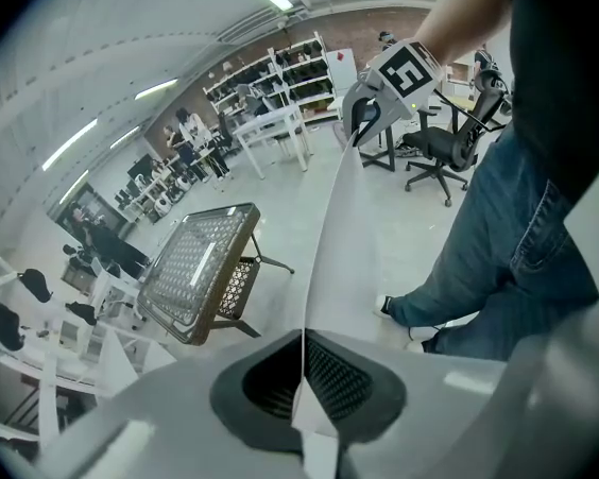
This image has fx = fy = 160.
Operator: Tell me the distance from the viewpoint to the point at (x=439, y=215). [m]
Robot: About 1.052 m from the camera.
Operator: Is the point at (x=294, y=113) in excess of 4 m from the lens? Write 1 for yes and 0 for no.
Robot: 0
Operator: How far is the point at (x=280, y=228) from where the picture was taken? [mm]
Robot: 1507 mm, roughly.
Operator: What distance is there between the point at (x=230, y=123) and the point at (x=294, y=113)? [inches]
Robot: Close to 110.9 in.
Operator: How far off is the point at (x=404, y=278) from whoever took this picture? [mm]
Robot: Looks like 890 mm.
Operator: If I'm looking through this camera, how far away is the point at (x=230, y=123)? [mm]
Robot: Maybe 3521 mm.
